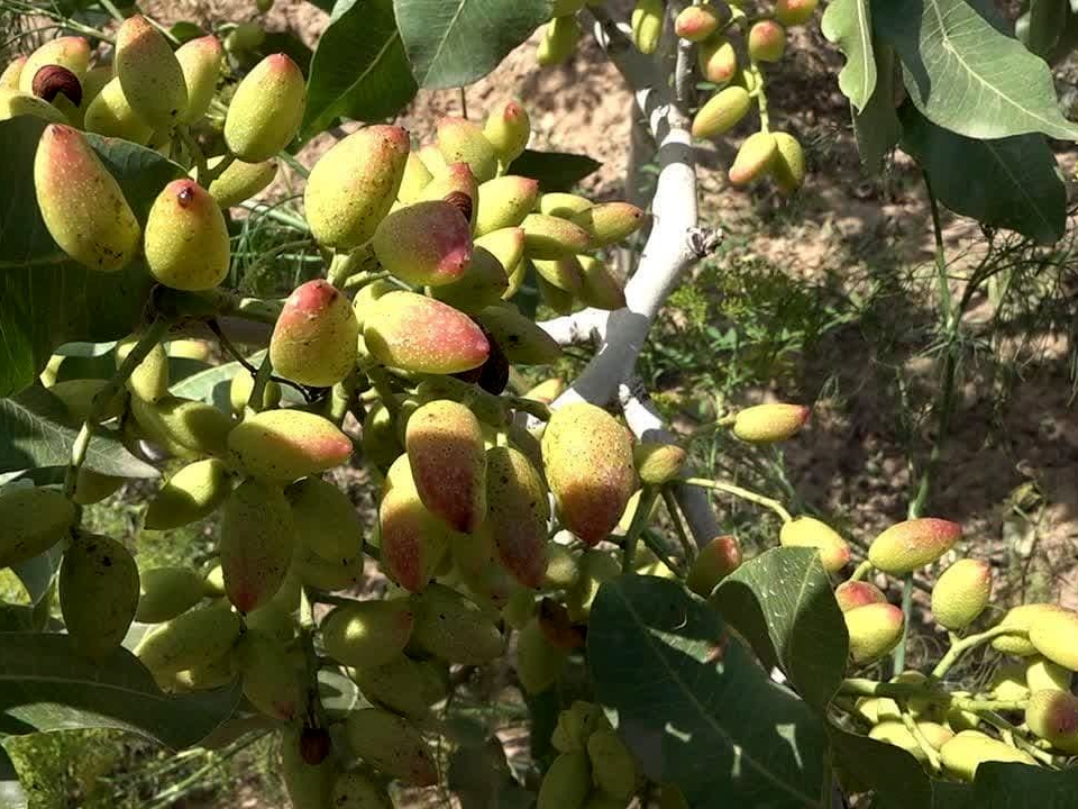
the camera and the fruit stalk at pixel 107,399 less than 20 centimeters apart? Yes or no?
no
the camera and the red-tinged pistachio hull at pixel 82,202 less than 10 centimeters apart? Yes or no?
no
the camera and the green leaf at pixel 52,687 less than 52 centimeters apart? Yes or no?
yes
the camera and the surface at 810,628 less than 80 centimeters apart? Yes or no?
yes
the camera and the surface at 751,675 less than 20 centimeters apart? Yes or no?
no
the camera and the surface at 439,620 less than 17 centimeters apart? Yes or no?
no
